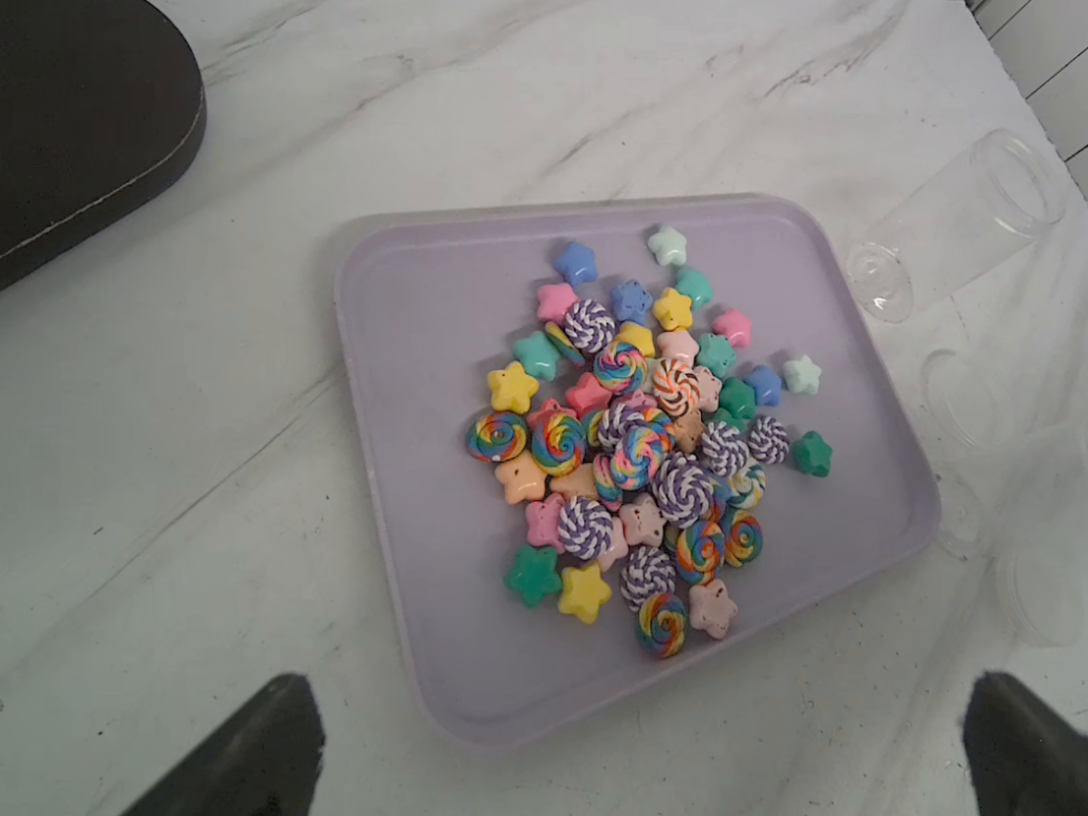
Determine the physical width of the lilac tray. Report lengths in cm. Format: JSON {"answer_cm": 22.2}
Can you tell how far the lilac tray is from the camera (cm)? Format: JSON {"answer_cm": 31.6}
